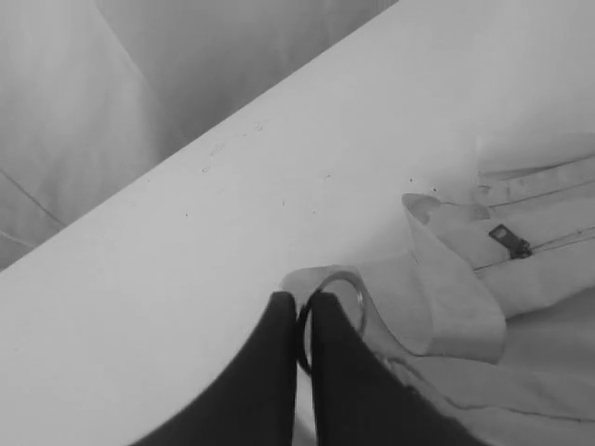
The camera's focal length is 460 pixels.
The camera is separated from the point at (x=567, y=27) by 19.9 inches.
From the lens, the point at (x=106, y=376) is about 14.3 inches away.
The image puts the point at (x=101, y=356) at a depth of 14.7 inches.
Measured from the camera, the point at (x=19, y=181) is 17.4 inches away.
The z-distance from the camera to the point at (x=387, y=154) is 17.4 inches.
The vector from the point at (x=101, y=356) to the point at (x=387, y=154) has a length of 12.0 inches.
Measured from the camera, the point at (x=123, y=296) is 15.7 inches away.
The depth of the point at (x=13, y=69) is 15.0 inches.
